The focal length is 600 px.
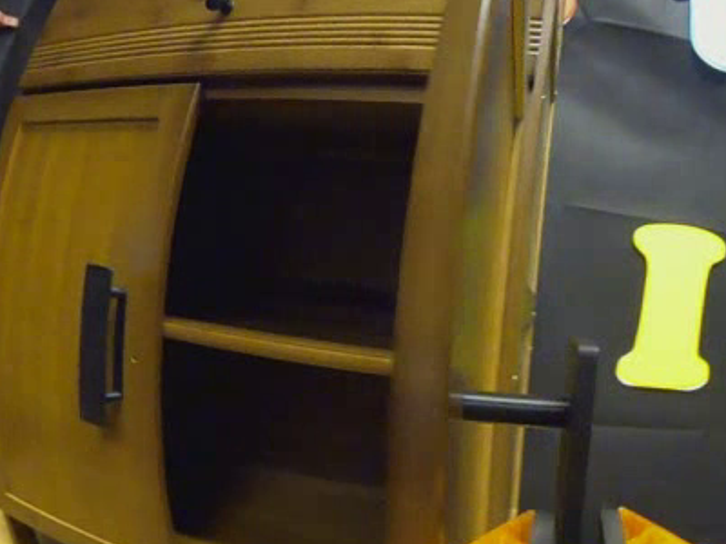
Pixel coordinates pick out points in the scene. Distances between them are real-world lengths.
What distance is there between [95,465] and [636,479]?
1.706ft

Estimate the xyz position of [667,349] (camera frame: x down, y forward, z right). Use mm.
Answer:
(96, 540, 310)

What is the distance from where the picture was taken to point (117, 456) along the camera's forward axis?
0.906 feet

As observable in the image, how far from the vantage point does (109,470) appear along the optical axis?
277mm

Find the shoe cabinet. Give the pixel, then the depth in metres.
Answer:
(238, 17), 0.280 metres

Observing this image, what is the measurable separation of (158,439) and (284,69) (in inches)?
8.24

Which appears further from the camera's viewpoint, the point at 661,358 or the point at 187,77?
the point at 661,358

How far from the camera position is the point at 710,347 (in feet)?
1.755

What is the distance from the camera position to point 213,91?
0.923ft

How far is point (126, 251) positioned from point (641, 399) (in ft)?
1.680

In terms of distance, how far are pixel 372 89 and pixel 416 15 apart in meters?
0.045

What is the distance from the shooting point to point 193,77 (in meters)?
0.284

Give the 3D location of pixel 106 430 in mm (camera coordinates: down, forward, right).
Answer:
(91, 279, -143)

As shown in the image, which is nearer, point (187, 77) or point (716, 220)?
point (187, 77)

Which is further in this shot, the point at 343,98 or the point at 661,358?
the point at 661,358

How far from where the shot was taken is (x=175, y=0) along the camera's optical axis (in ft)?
0.981

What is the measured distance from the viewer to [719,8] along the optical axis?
579mm

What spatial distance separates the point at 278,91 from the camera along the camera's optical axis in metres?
0.269
